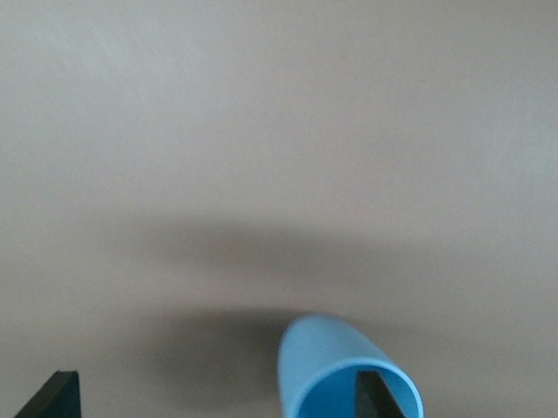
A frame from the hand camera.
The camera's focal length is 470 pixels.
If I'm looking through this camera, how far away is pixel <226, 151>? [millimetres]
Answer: 332 mm
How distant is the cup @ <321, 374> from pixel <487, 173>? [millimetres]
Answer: 212 mm
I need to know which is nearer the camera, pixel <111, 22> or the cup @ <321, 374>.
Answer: the cup @ <321, 374>
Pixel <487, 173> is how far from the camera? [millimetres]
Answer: 364 mm
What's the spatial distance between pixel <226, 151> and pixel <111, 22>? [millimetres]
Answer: 118 mm
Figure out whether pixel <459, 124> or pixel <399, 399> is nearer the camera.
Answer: pixel <399, 399>
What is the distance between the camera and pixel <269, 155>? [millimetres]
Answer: 337 mm
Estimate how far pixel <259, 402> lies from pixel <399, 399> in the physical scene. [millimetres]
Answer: 127 mm
